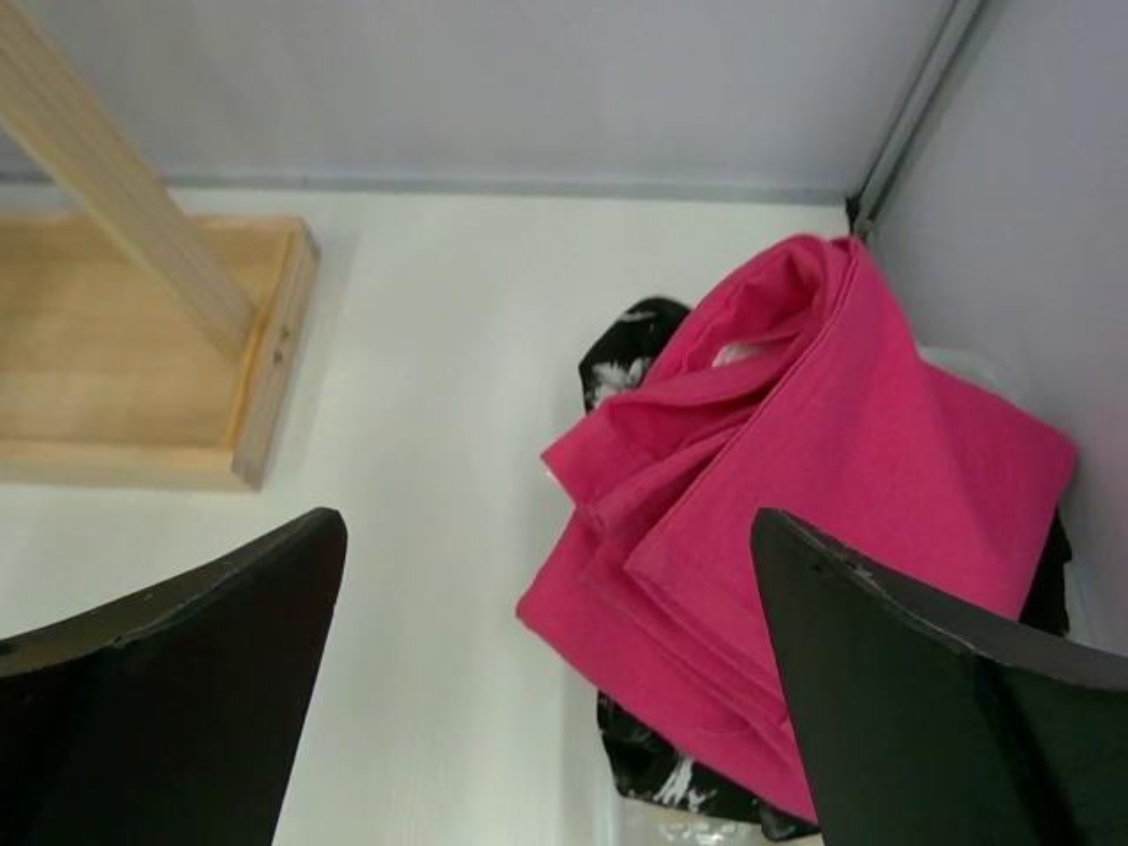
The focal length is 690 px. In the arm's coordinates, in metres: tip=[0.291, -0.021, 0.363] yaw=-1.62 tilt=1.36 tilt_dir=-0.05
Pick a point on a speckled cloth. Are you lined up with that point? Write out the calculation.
Speckled cloth: pixel (688, 778)
Going straight down, the gripper lands at: (561, 708)
Error right in the image ≈ 0.064 m
Error up in the image ≈ -0.045 m
Image right, in the arm's axes = (cos(yaw), sin(yaw)) = (cos(-1.62), sin(-1.62)) = (-0.049, -0.999)
Image up, in the arm's axes = (-sin(yaw), cos(yaw)) = (0.999, -0.049)
Move = error right * image right + error up * image up = 0.064 * (-0.049, -0.999) + (-0.045) * (0.999, -0.049) = (-0.048, -0.062) m
New position = tip + move = (0.291, -0.021) + (-0.048, -0.062) = (0.243, -0.083) m
Length of the move = sqrt((-0.048)^2 + (-0.062)^2) = 0.078 m
Lined up (within 0.02 m)? 0.078 >= 0.02, so no
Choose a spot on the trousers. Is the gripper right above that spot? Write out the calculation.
Trousers: pixel (829, 512)
Going straight down, the gripper lands at: (561, 708)
Error right in the image ≈ 0.125 m
Error up in the image ≈ 0.063 m
Image right, in the arm's axes = (cos(yaw), sin(yaw)) = (cos(-1.62), sin(-1.62)) = (-0.049, -0.999)
Image up, in the arm's axes = (-sin(yaw), cos(yaw)) = (0.999, -0.049)
Move = error right * image right + error up * image up = 0.125 * (-0.049, -0.999) + 0.063 * (0.999, -0.049) = (0.057, -0.128) m
New position = tip + move = (0.291, -0.021) + (0.057, -0.128) = (0.348, -0.149) m
Length of the move = sqrt(0.057^2 + (-0.128)^2) = 0.140 m
Lined up (within 0.02 m)? 0.140 >= 0.02, so no
